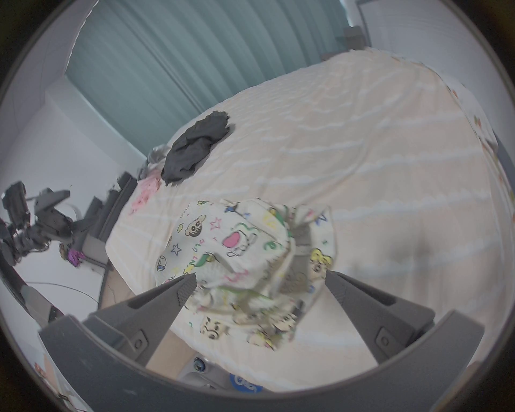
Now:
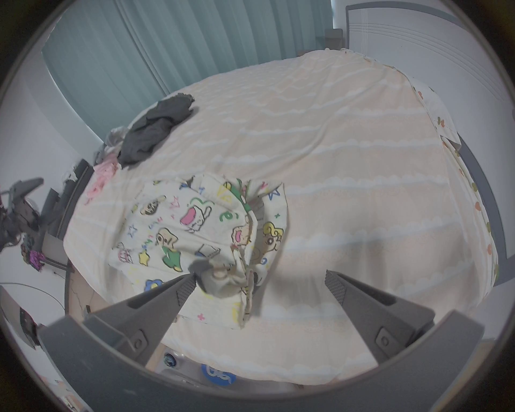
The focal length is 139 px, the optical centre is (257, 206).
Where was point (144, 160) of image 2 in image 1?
[188, 177]
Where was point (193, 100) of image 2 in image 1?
[228, 117]
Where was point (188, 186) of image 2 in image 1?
[234, 210]
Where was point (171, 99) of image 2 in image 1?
[207, 119]
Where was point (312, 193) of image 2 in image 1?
[360, 217]
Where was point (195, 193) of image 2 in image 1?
[241, 218]
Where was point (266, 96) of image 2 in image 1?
[301, 109]
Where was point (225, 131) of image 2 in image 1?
[265, 149]
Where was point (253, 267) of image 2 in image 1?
[299, 294]
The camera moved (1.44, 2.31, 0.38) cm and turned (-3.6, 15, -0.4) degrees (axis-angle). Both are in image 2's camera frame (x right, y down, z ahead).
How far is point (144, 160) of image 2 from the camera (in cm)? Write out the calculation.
In image 1: (188, 177)
Lens distortion: too large to triangulate
Depth by eye ~ 36.9 cm
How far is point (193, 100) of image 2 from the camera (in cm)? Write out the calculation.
In image 1: (228, 117)
Lens distortion: too large to triangulate
Depth by eye ~ 54.6 cm
